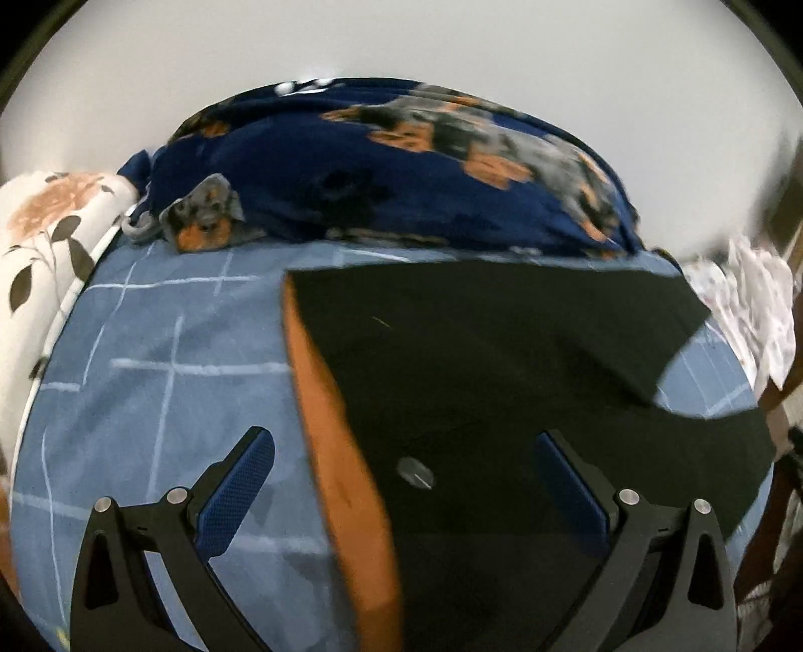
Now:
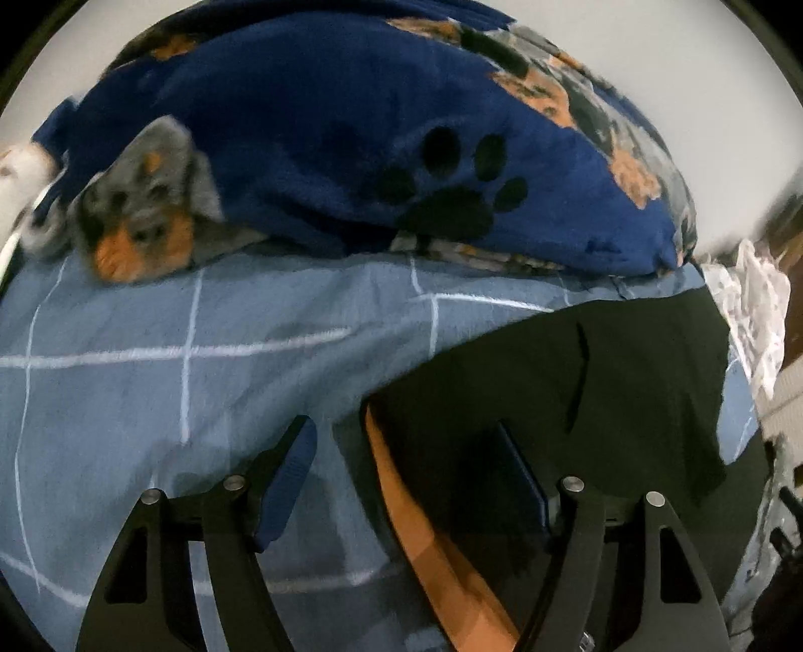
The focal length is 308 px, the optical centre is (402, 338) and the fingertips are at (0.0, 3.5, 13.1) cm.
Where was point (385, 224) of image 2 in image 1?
[318, 222]
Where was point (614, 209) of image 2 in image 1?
[471, 193]
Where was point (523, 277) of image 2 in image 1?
[415, 248]
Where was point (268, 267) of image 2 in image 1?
[266, 246]
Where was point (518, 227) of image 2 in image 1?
[395, 214]
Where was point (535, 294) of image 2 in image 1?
[414, 255]
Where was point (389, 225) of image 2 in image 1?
[320, 223]
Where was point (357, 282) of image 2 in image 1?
[305, 251]
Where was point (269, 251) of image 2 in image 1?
[269, 240]
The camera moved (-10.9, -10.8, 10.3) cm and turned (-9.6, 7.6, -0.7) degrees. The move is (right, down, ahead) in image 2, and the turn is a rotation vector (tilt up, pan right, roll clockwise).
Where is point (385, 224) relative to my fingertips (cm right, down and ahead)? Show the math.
In image 1: (318, 222)
Lens distortion: too large to triangulate
Depth by eye ≈ 14.3 cm
Right of the camera ≈ -0.8 cm
Down from the camera ≈ -5.6 cm
Offset = (right, down, depth) - fingertips = (-0.8, -5.6, 14.3) - (0.0, 3.5, 13.1) = (-0.8, -9.1, 1.2) cm
Between the fingers? no
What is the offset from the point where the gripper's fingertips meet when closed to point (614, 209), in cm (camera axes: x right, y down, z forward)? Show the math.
In image 1: (471, 193)
Lens distortion: too large to triangulate
Depth by eye ≈ 16.2 cm
Right of the camera ≈ 14.7 cm
Down from the camera ≈ -8.9 cm
Offset = (right, down, depth) - fingertips = (14.7, -8.9, 16.2) - (0.0, 3.5, 13.1) = (14.7, -12.4, 3.1) cm
Between the fingers? no
